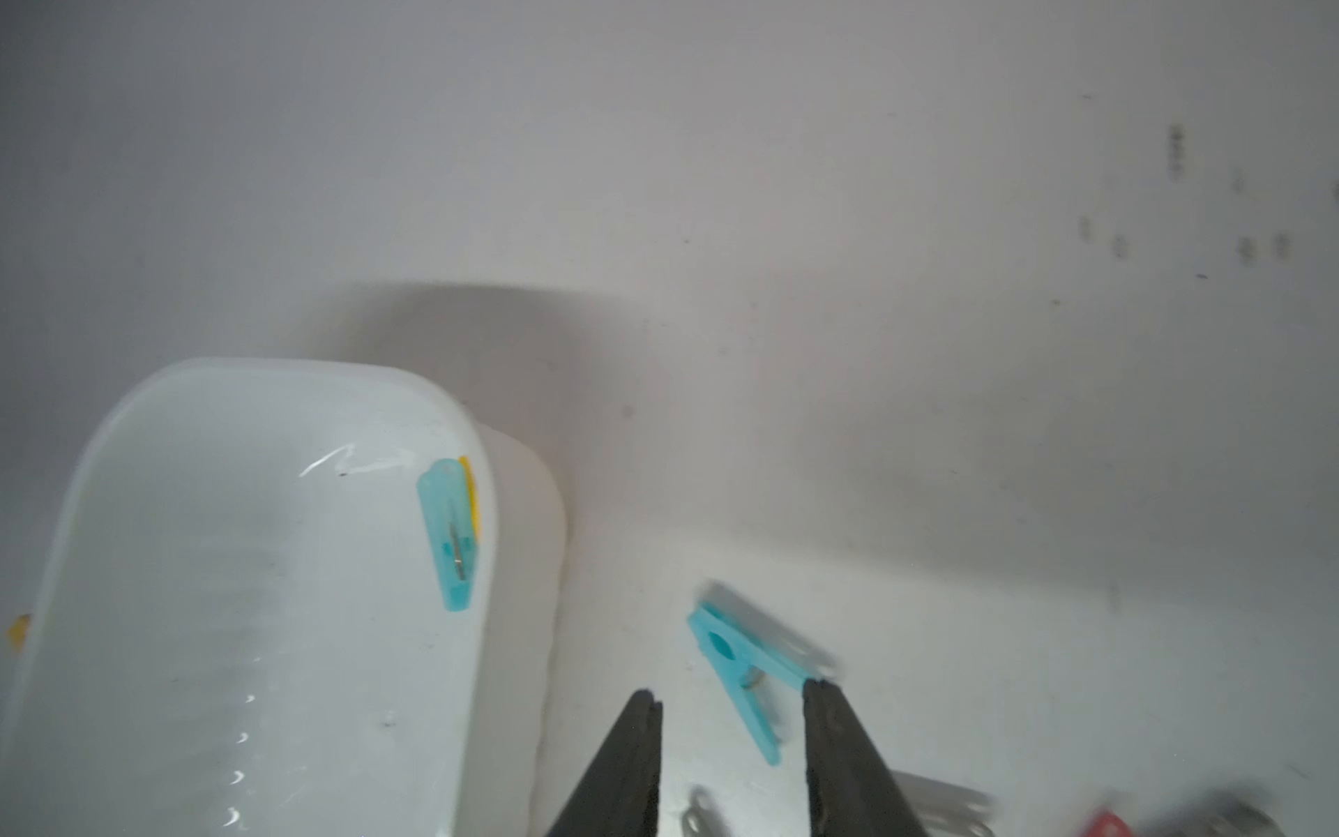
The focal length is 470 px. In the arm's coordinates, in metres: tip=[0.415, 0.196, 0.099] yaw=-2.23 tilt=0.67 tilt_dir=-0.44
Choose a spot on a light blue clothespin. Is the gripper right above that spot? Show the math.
Light blue clothespin: at (741, 658)
Spot straight below the gripper: (731, 621)
Offset right in the image ≈ 0.003 m
Offset up in the image ≈ -0.012 m
Image right, in the arm's axes = (cos(yaw), sin(yaw)) = (cos(-2.23), sin(-2.23)) = (-0.612, -0.790)
Image up, in the arm's axes = (-sin(yaw), cos(yaw)) = (0.790, -0.612)
Move = offset right × image right + offset up × image up = 0.003 × (-0.612, -0.790) + (-0.012) × (0.790, -0.612) = (-0.011, 0.005) m
Target = tip + move = (0.415, 0.196) + (-0.011, 0.005) = (0.404, 0.201) m
Distance to move = √((-0.011)² + 0.005²) = 0.012 m
Lined up (within 0.02 m)? 0.012 < 0.02, so yes
